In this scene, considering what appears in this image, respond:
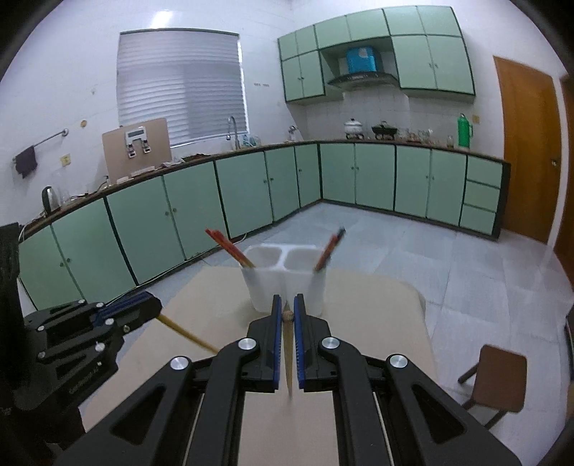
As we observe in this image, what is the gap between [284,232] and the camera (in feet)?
6.574

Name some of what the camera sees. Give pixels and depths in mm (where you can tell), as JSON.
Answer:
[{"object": "brown stool", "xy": [498, 376]}, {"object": "white two-cup holder", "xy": [283, 283], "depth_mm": 368}]

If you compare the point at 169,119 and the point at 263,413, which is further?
the point at 169,119

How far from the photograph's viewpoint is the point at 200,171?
1.469 meters

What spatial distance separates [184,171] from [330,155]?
5.343 feet

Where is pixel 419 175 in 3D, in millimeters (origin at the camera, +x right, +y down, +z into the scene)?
(1247, -652, 1744)

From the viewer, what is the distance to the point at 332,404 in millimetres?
242

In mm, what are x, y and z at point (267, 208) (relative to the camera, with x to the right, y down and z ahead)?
(-188, -327, 2032)

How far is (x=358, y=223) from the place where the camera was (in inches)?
80.58

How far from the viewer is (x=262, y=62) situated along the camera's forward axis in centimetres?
203.3

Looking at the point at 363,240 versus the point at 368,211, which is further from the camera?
the point at 368,211

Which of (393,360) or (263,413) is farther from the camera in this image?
(263,413)

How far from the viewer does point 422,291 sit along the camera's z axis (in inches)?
42.72

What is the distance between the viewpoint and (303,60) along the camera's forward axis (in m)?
2.004

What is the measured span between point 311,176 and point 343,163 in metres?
0.397

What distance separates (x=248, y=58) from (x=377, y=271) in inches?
104.46

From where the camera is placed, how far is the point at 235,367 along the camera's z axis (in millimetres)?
66

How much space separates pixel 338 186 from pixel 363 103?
1.164m
